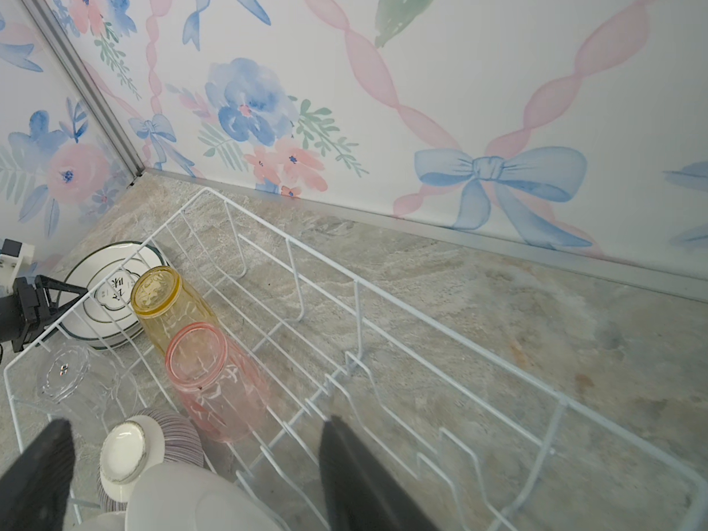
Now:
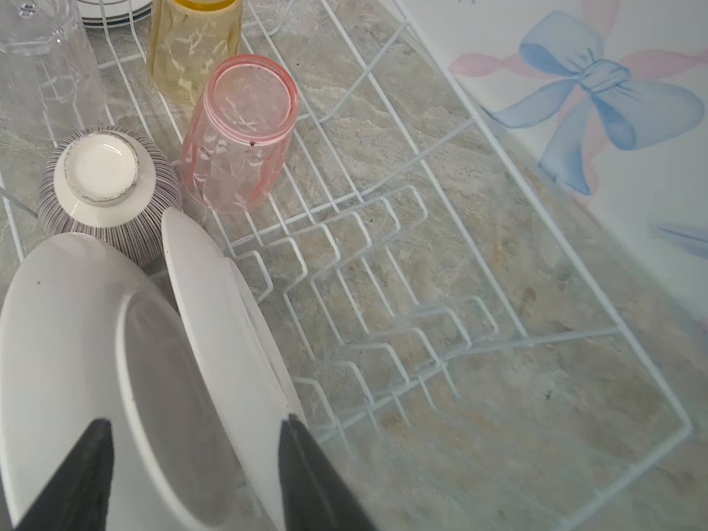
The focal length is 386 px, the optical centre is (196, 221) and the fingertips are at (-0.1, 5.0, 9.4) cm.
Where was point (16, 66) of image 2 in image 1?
[67, 406]
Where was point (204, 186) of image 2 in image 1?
[223, 425]
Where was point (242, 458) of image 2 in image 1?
out of view
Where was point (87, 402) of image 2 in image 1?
out of view
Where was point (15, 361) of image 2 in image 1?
out of view
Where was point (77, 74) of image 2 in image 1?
[109, 388]
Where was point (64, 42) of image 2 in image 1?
[87, 376]
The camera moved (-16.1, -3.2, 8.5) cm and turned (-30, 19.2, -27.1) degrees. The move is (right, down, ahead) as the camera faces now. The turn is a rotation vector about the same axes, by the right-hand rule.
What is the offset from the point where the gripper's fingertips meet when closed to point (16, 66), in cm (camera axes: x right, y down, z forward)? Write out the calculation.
Same point in image 1: (67, 406)
Lens distortion: small
With the camera's turn undone = (67, 406) rotated by (30, -19.2, 27.1) degrees = (-120, 89)
Shift in x = -120 - 16 = -136 px
Pixels from centre = -120 - 196 = -316 px
Depth = (focal length · move right - pixels from centre · move ahead) / shift = (386 · (-16.1) - (-316) · 8.5) / (-136) = (-6214.6 - (-2686)) / (-136) = -3528.6 / (-136) = 25.9 cm
Right of the camera ≈ -12.0 cm
Down from the camera ≈ -9.8 cm
From the fingertips = (right, down, depth) - fingertips = (-12.0, -9.8, 25.9) - (-0.1, 5.0, 9.4) = (-11.9, -14.8, 16.5) cm
Would the fingertips close on that exact spot? no
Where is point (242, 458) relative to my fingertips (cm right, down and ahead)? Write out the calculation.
Same point in image 1: out of view, so can't triangulate
Depth by eye ≈ 13.2 cm
Right of the camera ≈ 1.6 cm
Down from the camera ≈ 7.6 cm
From the fingertips = (right, down, depth) - fingertips = (1.6, 7.6, 13.2) - (-0.1, 5.0, 9.4) = (1.7, 2.6, 3.8) cm
Would the fingertips close on that exact spot? no
